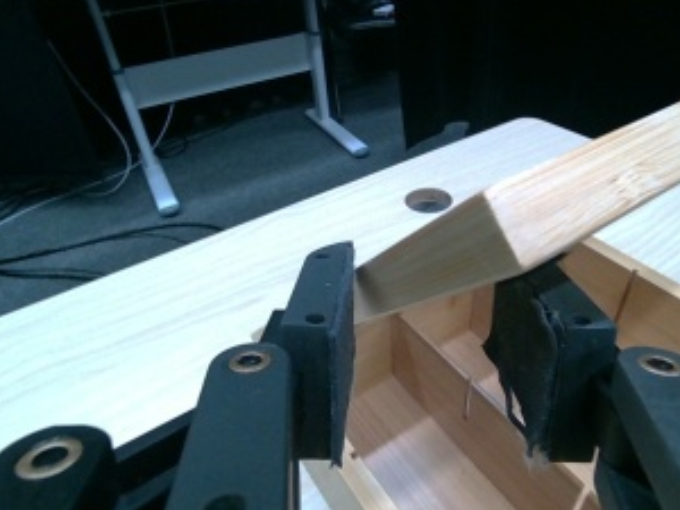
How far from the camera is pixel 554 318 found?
7.3 centimetres

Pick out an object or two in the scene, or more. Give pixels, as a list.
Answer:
- lid (638, 168)

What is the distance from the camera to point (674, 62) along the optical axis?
1.027 meters

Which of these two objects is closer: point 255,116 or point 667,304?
point 667,304

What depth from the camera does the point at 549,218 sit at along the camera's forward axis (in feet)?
0.230

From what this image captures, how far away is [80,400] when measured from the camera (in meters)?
0.357

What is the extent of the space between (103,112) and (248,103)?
2.247 ft

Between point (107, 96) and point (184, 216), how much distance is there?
630mm

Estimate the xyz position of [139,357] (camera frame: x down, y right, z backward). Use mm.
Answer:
(77, -150, -385)

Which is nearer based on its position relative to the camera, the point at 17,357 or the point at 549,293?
the point at 549,293

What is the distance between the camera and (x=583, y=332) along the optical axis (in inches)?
2.76

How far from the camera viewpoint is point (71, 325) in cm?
42.0

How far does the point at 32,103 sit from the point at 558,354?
198.0 centimetres

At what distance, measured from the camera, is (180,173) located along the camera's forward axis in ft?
6.552

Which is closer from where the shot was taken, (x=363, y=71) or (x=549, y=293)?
(x=549, y=293)

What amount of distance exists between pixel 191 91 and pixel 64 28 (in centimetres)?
43.9

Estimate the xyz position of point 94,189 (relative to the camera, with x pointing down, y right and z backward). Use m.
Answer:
(-0.247, -0.919, -1.936)

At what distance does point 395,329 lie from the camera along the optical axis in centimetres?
30.0
